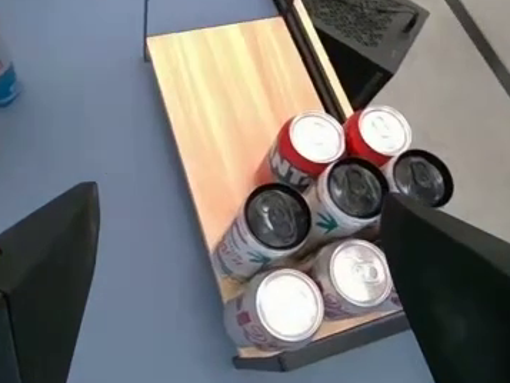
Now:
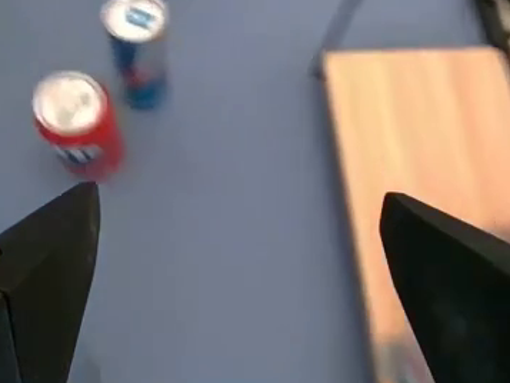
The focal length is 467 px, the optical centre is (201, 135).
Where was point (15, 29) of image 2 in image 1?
out of view
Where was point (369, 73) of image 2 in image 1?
[186, 50]
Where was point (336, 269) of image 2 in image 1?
[180, 206]
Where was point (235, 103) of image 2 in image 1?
[82, 92]
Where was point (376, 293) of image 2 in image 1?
[206, 213]
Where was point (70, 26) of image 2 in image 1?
out of view
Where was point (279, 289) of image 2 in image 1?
[135, 230]
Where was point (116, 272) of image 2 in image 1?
out of view
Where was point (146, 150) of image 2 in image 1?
[8, 141]
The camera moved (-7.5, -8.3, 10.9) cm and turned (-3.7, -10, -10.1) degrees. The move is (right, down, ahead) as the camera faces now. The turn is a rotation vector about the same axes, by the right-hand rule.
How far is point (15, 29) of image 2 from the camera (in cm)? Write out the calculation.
Match in image 1: out of view, so can't triangulate
Estimated depth ~ 57.7 cm
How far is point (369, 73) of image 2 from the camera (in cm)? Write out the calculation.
Match in image 1: (186, 50)
Lens distortion: small
With the camera's turn undone = (186, 50) rotated by (3.7, 10, 10.1) degrees = (286, 23)
Parallax in x = 286 - 369 = -83 px
Pixels from centre = 286 - 201 = 85 px
Depth = (focal length * move right - pixels from centre * move ahead) / parallax = (467 * (-7.5) - 85 * 10.9) / (-83) = (-3502.5 - 926.5) / (-83) = -4429 / (-83) = 53.4 cm
